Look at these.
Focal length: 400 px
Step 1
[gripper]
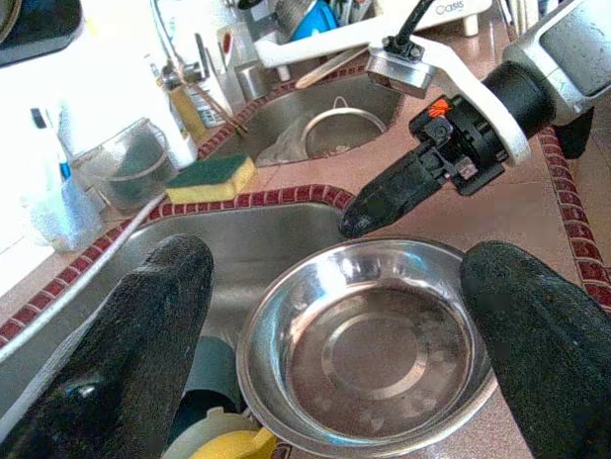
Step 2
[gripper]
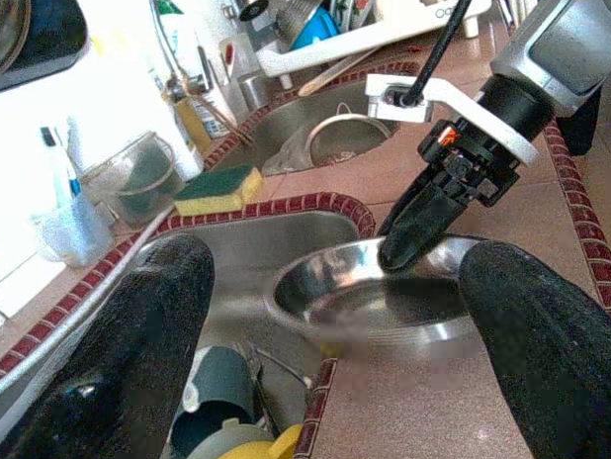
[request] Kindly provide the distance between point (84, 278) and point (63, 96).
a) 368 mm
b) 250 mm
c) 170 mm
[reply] b)
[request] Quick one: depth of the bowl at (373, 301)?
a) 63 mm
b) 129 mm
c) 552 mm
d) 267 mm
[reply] d)
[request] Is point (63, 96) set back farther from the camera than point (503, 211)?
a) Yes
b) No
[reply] a)
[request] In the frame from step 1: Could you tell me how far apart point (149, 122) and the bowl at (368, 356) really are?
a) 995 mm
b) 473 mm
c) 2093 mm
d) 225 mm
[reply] b)
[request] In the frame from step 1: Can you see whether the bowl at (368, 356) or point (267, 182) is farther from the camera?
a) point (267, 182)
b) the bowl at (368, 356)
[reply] a)
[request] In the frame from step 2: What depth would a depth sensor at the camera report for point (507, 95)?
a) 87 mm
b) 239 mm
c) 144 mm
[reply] b)
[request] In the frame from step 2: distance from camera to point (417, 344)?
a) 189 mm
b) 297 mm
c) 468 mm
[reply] a)
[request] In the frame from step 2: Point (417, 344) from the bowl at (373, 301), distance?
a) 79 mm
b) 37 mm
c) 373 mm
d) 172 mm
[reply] a)
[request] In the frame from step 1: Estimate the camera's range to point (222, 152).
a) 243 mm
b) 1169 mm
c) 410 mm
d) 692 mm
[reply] d)
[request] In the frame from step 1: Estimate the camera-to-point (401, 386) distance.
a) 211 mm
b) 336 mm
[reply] a)
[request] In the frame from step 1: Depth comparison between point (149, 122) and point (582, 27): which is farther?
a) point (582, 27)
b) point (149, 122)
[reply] b)
